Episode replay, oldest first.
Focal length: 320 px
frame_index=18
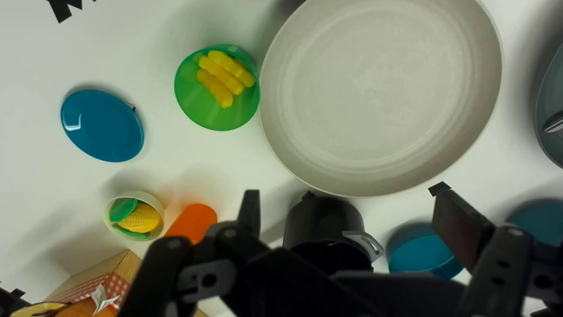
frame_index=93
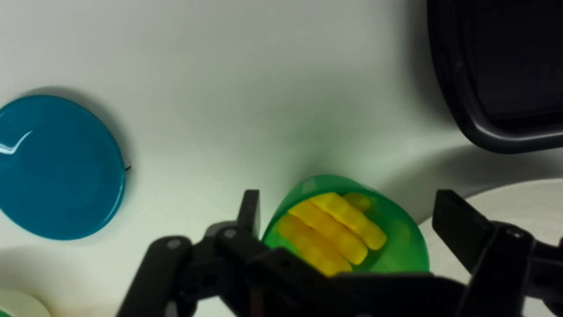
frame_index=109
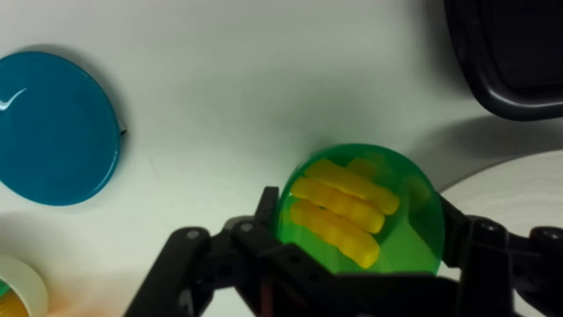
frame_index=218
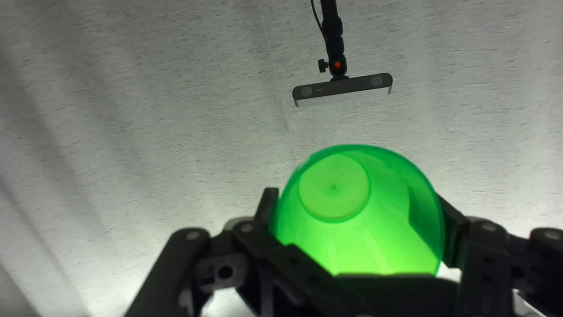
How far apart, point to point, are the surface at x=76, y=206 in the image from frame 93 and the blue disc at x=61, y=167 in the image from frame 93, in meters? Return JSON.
{"answer_m": 0.028}
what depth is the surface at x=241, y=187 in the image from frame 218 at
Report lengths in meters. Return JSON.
{"answer_m": 1.183}
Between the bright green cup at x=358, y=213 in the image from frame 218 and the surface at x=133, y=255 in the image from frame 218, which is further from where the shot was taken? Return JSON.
{"answer": "surface at x=133, y=255 in the image from frame 218"}
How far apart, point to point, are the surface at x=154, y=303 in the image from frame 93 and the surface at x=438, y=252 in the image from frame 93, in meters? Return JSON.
{"answer_m": 0.197}
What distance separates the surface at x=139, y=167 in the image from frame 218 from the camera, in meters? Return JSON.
{"answer_m": 1.173}
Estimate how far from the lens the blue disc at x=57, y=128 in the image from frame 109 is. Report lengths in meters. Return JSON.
{"answer_m": 0.208}
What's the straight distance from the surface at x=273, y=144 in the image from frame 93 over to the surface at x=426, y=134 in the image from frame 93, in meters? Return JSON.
{"answer_m": 0.100}
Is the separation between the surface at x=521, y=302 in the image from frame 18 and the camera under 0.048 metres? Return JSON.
{"answer": false}
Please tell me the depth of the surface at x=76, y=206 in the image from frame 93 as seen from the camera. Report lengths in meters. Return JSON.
{"answer_m": 0.220}
